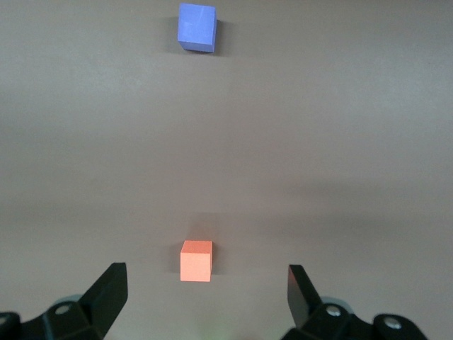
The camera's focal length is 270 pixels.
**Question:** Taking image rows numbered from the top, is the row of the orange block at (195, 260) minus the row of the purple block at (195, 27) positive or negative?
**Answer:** positive

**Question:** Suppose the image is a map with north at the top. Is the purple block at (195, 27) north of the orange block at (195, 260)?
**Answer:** yes

